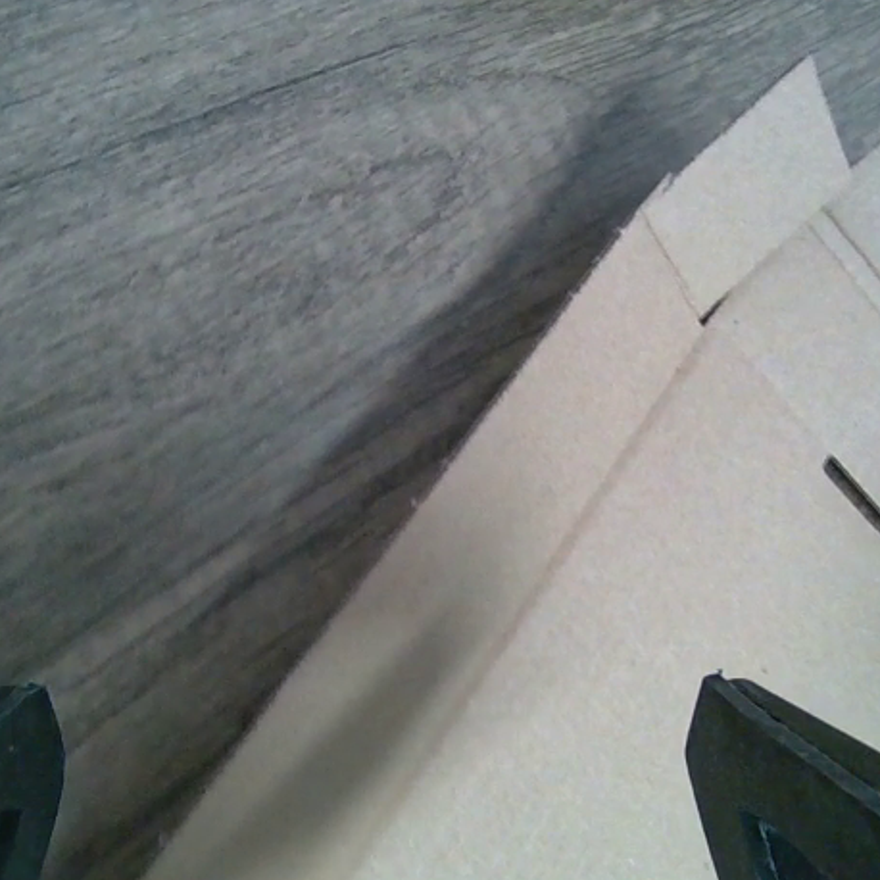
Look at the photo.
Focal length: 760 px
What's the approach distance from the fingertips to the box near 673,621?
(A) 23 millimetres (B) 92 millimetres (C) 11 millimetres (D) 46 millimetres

(D)

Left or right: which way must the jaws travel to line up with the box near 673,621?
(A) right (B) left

(A)

